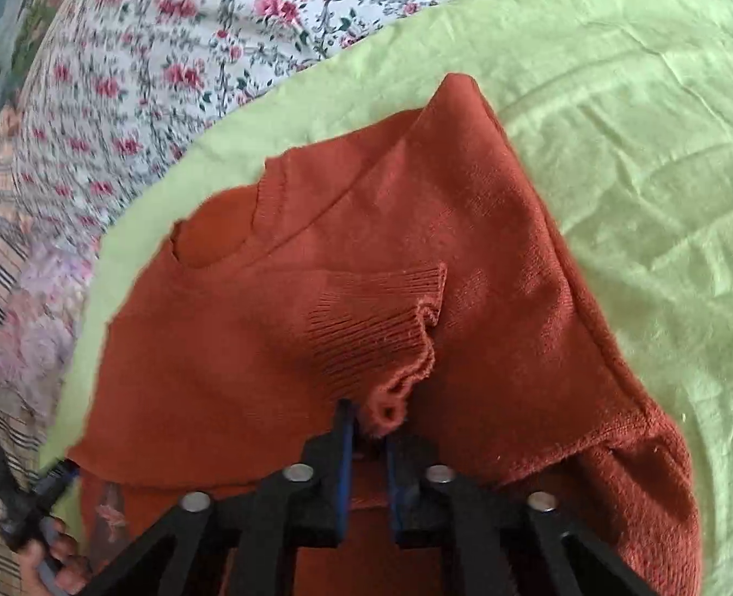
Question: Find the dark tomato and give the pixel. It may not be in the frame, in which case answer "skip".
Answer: skip

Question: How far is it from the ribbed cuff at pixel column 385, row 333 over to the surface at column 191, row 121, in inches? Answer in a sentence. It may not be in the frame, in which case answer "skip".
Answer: The Euclidean distance from the ribbed cuff at pixel column 385, row 333 to the surface at column 191, row 121 measures 16.6 inches.

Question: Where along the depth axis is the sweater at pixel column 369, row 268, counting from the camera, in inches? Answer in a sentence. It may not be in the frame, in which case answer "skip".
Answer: The sweater at pixel column 369, row 268 has a depth from the camera of 6.7 inches.

